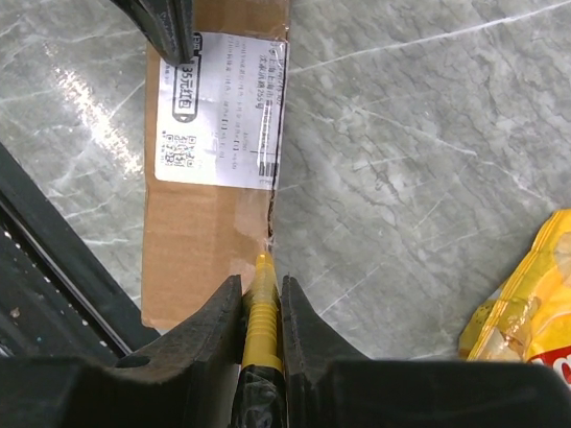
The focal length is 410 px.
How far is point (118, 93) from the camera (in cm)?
27.8
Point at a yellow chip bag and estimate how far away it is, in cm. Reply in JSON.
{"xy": [543, 318], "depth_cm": 28.4}
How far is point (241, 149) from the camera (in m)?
0.212
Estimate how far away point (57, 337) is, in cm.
30.4
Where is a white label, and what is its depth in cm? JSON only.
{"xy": [220, 110], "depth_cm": 20.8}
